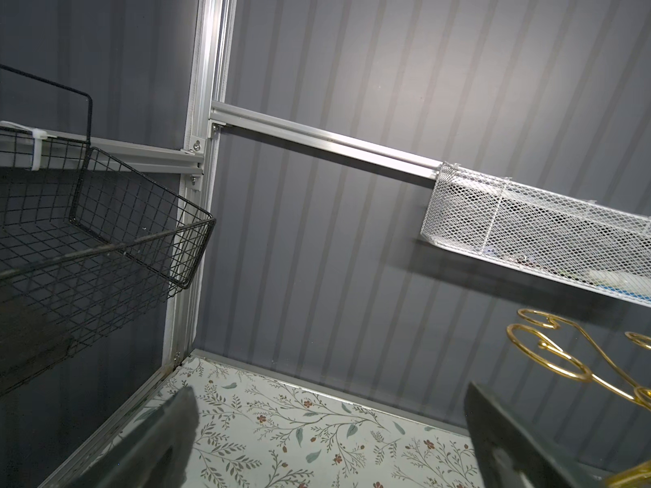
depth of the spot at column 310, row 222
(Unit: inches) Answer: I'd estimate 21.2 inches.
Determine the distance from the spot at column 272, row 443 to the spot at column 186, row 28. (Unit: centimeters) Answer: Looks like 62.7 centimeters.
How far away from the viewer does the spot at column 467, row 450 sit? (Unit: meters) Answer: The camera is 0.513 meters from the spot at column 467, row 450.
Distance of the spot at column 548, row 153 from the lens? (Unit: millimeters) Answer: Roughly 458 millimeters from the viewpoint.
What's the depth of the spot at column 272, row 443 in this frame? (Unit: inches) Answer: It's roughly 17.4 inches from the lens.
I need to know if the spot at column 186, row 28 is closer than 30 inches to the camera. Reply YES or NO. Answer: YES
